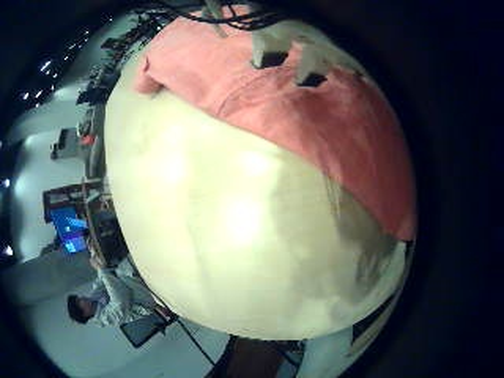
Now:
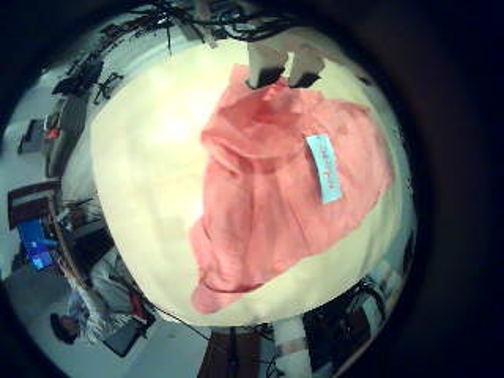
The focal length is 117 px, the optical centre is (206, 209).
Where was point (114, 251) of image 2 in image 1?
hidden
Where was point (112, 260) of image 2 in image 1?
hidden
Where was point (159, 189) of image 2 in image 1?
[134, 112]
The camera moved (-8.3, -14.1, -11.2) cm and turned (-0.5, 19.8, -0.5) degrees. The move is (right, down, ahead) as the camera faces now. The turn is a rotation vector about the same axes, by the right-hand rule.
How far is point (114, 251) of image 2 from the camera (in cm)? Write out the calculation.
In image 1: hidden, so can't triangulate
Estimated depth: about 80.8 cm
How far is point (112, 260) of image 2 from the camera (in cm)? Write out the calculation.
In image 1: hidden, so can't triangulate
Estimated depth: about 73.9 cm
